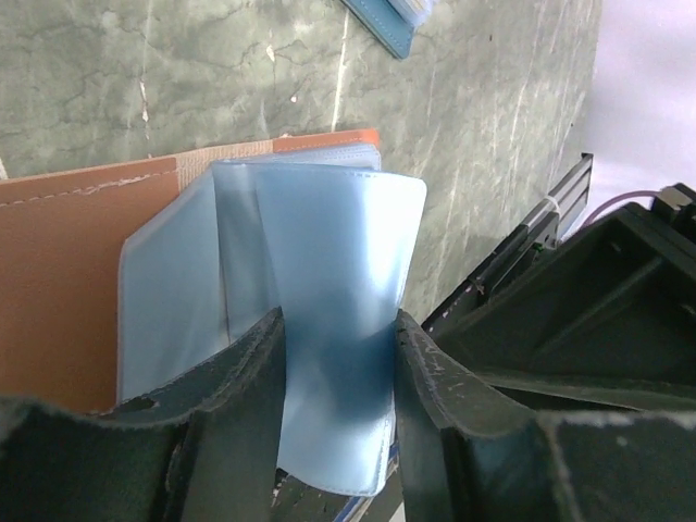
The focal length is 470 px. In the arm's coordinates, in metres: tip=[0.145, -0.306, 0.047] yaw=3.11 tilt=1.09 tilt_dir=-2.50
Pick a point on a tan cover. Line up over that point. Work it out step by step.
Tan cover: pixel (11, 241)
Going straight down, the gripper lands at: (258, 294)
Error right in the image ≈ -0.071 m
Error up in the image ≈ 0.035 m
Image right, in the arm's axes = (cos(yaw), sin(yaw)) = (cos(3.11), sin(3.11)) = (-1.000, 0.032)
Image up, in the arm's axes = (-sin(yaw), cos(yaw)) = (-0.032, -1.000)
Move = error right × image right + error up × image up = -0.071 × (-1.000, 0.032) + 0.035 × (-0.032, -1.000) = (0.070, -0.037) m
Target = tip + move = (0.145, -0.306) + (0.070, -0.037) = (0.215, -0.343) m
Length of the move = √(0.070² + (-0.037)²) = 0.079 m
Lined up before moving (within 0.02 m)? 0.079 ≥ 0.02, so no
